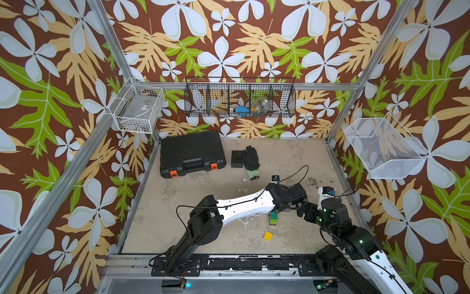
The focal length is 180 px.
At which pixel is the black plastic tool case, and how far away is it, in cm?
(194, 152), 108.5 cm
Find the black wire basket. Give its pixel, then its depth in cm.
(208, 97), 98.5 cm
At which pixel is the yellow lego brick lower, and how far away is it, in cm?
(268, 236), 81.9 cm
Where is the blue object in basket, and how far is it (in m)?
(243, 111), 0.954 m
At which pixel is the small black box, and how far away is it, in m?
(237, 157), 1.093 m
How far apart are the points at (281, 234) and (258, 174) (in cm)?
33.9
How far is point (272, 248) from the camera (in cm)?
80.7
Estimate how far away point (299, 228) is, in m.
0.86
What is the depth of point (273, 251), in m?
0.80
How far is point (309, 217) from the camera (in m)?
0.66
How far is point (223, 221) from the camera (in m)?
0.47
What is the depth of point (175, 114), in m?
1.11
